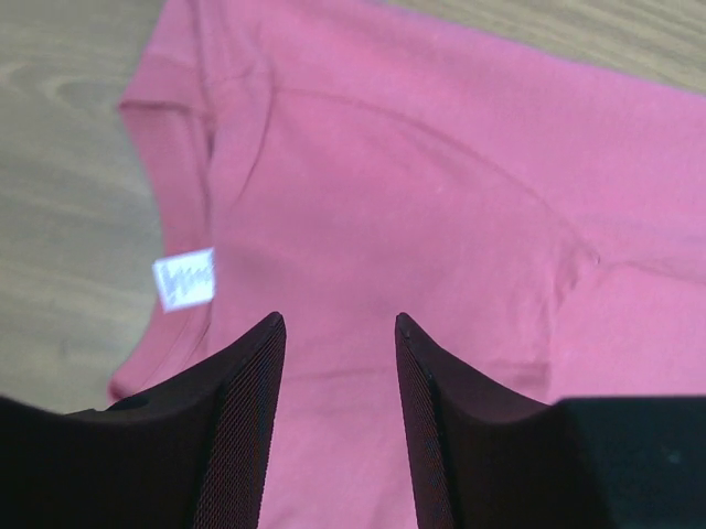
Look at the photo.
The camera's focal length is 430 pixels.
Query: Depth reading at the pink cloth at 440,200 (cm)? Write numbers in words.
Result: twenty-four centimetres
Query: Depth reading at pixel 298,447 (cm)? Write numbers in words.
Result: twenty-five centimetres
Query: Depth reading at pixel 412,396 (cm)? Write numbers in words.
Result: eleven centimetres
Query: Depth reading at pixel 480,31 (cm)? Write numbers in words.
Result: twenty-three centimetres
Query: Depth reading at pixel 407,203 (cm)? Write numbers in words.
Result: twenty-four centimetres
